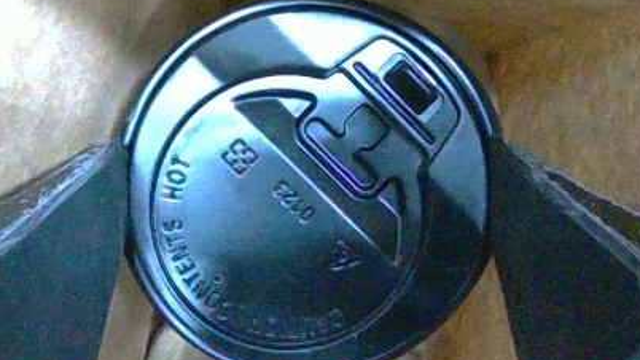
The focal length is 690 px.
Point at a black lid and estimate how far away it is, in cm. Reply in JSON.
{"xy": [314, 123], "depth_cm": 14.2}
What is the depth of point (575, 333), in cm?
9.7
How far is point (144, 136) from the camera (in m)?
0.142
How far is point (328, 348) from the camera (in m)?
0.144
